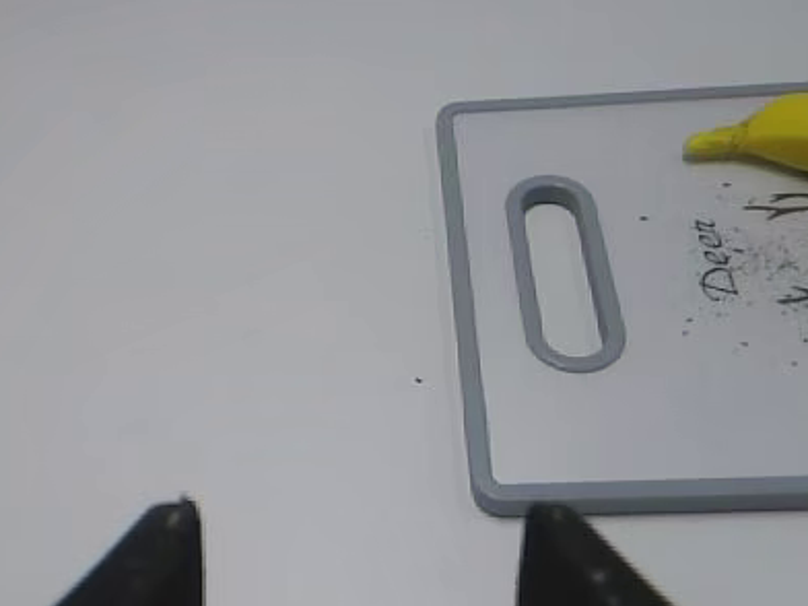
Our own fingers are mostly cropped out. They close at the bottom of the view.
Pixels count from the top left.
- the board at (666, 446) left or right of hand: right
- fingertip plane to the board at (666, 446) (m): 0.238
